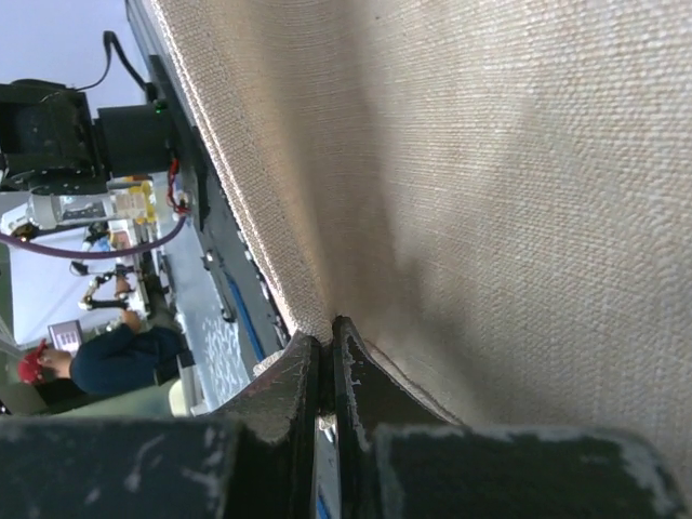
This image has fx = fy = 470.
[INFO] shallower of the surface at 253,138 and the surface at 470,28: the surface at 470,28
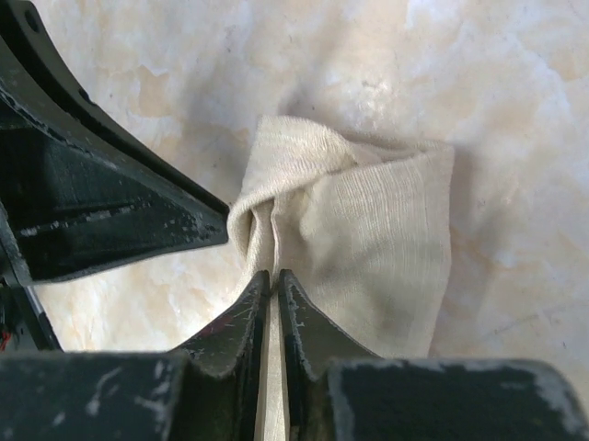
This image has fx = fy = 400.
[INFO] shallower of the surface at 433,189 and the surface at 166,258: the surface at 433,189
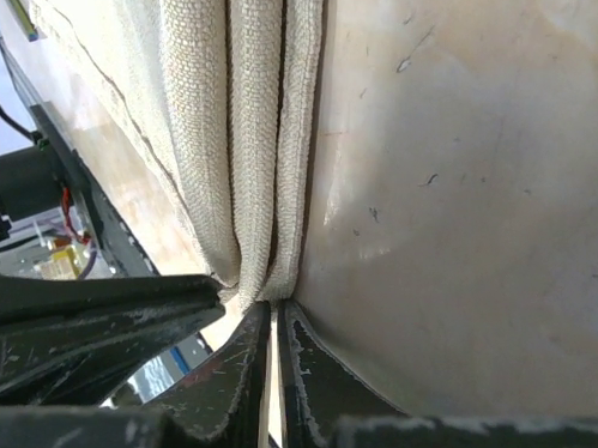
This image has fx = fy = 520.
[INFO] shallower of the surface at 231,364 and the surface at 94,38: the surface at 231,364
